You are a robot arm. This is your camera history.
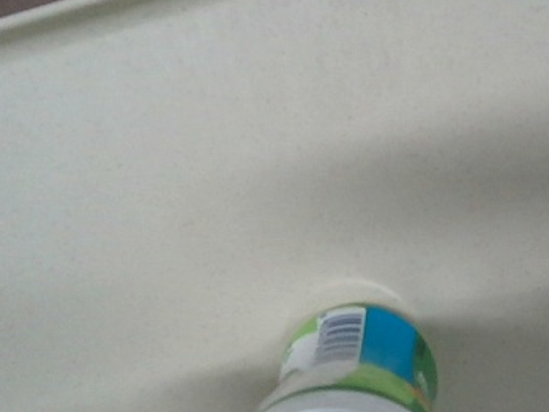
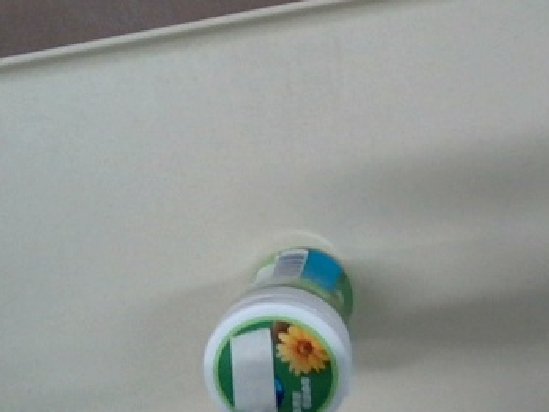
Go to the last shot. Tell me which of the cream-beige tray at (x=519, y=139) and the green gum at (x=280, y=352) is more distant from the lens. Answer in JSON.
{"estimate": "cream-beige tray"}
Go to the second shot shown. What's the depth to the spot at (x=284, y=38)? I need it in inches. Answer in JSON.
{"estimate_in": 11.0}
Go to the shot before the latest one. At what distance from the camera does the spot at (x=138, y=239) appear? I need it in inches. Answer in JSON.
{"estimate_in": 8.1}
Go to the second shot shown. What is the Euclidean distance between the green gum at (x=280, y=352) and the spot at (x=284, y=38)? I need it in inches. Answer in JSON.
{"estimate_in": 5.6}
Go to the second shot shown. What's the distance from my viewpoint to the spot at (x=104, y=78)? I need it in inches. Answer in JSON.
{"estimate_in": 11.7}
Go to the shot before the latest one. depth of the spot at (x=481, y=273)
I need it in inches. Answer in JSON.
{"estimate_in": 7.4}
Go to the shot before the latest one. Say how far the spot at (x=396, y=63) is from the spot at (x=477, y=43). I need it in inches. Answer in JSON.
{"estimate_in": 1.0}
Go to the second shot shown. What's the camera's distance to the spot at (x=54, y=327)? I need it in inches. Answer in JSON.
{"estimate_in": 12.8}
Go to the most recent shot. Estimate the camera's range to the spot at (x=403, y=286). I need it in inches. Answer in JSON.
{"estimate_in": 11.6}
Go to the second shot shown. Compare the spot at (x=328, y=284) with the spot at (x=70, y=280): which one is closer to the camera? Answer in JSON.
{"estimate": "spot at (x=328, y=284)"}
